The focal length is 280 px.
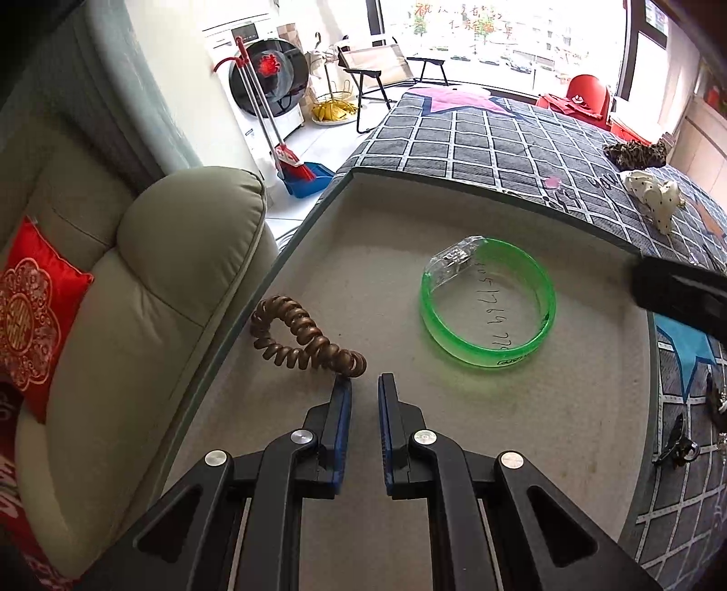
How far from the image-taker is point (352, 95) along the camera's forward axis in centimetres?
148.6

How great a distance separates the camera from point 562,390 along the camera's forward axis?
11.7cm

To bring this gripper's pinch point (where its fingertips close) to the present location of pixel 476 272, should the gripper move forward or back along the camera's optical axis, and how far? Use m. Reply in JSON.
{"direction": "forward", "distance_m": 0.028}

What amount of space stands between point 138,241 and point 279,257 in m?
0.433

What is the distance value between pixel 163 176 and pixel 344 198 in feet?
2.341

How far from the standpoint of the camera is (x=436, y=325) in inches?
5.25

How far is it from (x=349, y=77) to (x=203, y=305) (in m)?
1.883

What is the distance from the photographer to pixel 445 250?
155mm

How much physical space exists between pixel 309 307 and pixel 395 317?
0.164 feet

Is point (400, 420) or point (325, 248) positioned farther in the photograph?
point (325, 248)

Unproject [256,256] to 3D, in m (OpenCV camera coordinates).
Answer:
(-0.168, -0.084, 0.401)

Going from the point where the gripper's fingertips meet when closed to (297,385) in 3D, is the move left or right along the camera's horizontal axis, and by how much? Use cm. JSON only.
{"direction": "left", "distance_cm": 3.5}

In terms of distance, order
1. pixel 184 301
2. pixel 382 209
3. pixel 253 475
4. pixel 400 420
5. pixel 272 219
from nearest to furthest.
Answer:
pixel 253 475
pixel 400 420
pixel 382 209
pixel 184 301
pixel 272 219

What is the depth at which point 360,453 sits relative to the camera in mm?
119

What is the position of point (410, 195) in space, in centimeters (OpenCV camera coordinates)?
(2.9, -7.7, 17.3)

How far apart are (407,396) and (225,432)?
0.322 feet

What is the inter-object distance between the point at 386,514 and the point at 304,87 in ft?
6.127

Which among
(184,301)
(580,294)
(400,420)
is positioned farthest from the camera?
(184,301)

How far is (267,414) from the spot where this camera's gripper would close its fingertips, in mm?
54

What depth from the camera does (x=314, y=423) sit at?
0.278 feet

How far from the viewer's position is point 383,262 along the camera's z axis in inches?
6.71

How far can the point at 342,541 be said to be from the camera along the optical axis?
9.8 cm

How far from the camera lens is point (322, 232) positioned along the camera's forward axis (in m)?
0.169

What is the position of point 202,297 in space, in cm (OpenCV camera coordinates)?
(-22.5, -1.9, 33.9)

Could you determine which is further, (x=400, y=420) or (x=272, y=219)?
(x=272, y=219)

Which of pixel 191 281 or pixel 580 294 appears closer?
pixel 580 294

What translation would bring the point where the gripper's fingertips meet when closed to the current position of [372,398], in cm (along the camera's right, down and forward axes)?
(0.3, 0.8, 0.1)
